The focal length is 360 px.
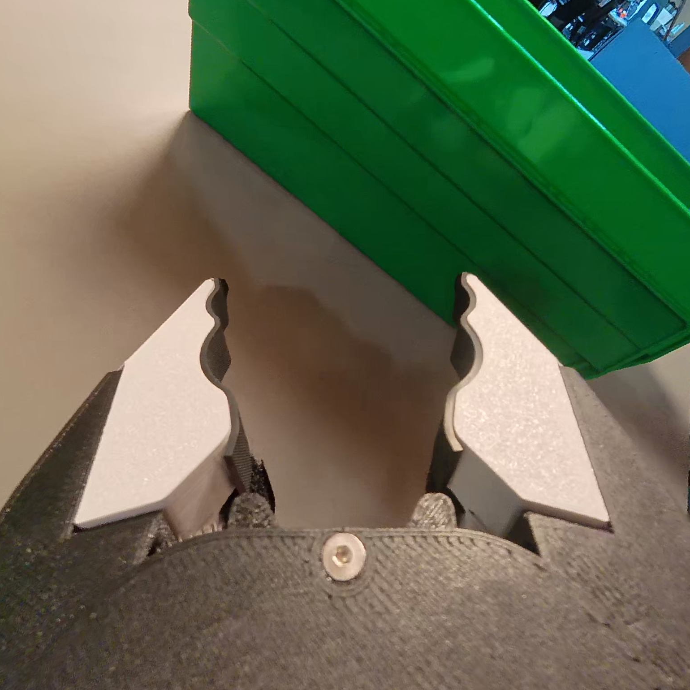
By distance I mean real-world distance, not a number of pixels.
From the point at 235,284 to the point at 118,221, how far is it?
0.188 feet

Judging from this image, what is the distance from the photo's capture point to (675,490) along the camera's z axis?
11.58 inches

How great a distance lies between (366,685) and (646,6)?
1052mm

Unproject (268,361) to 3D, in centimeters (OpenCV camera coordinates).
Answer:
(-3.6, 0.6, 16.9)

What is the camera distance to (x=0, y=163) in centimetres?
14.2

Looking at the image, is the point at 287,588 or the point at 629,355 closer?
the point at 287,588

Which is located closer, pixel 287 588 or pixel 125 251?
pixel 287 588

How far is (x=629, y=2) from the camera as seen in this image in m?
4.270

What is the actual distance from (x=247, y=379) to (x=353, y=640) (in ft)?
0.407

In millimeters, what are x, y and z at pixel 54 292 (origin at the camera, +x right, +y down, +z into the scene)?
(-111, -21, 136)

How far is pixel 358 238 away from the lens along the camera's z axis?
0.215 m

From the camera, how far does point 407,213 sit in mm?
185

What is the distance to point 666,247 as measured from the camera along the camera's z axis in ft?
0.457

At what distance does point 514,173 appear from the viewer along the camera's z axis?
14.5cm

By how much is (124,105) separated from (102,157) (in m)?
0.043

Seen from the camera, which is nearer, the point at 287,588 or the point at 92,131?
the point at 287,588

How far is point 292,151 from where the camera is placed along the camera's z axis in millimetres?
189

